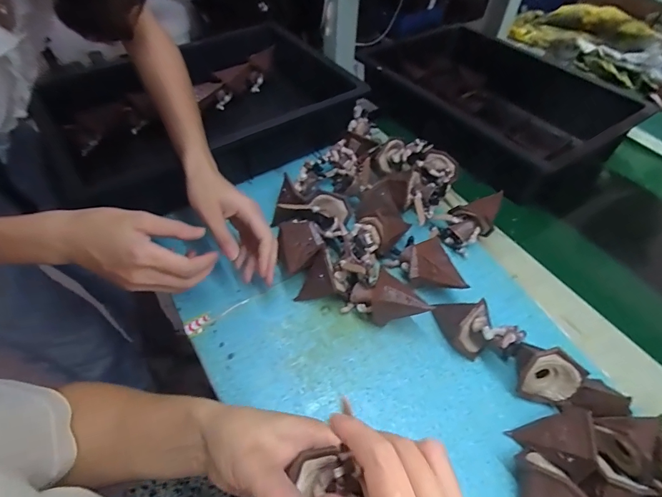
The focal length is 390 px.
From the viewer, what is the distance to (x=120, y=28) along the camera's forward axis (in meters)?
0.364

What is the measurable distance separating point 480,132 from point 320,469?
627 mm

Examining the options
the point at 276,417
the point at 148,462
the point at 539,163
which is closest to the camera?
the point at 276,417

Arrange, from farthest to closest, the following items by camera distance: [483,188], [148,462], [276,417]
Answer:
1. [483,188]
2. [148,462]
3. [276,417]

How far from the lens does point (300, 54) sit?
677mm

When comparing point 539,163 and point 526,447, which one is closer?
point 526,447

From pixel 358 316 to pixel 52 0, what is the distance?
1.374 ft

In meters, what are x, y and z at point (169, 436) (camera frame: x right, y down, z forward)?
(-0.124, 0.145, 0.297)

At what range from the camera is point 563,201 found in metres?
0.706

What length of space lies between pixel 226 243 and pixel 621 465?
1.440ft

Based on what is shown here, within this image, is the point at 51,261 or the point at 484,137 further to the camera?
the point at 484,137

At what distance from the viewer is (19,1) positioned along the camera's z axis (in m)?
0.313

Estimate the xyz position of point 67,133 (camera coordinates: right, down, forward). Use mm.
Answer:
(-418, -183, 614)

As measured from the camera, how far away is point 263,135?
1.807 ft

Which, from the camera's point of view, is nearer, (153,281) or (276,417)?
(276,417)

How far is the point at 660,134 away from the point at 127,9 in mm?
990

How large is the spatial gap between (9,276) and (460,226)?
2.258 ft

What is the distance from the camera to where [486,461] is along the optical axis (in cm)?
37.9

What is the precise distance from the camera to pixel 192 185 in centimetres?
42.0

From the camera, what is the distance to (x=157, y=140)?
0.642m

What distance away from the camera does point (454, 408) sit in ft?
1.344

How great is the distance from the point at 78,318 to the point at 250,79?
564mm

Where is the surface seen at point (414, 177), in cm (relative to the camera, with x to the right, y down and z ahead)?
(12.1, -10.3, 55.6)
